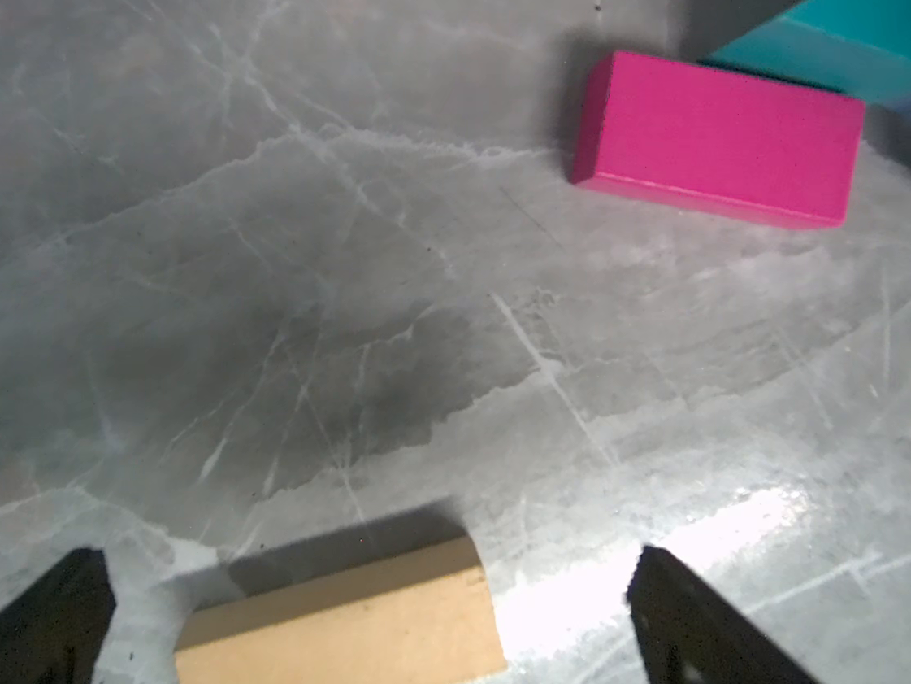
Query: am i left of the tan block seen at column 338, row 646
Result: no
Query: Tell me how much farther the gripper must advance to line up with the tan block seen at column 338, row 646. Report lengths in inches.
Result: 0.6
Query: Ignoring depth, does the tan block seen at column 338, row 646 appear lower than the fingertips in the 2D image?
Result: yes
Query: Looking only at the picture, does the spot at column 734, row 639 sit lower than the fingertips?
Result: yes
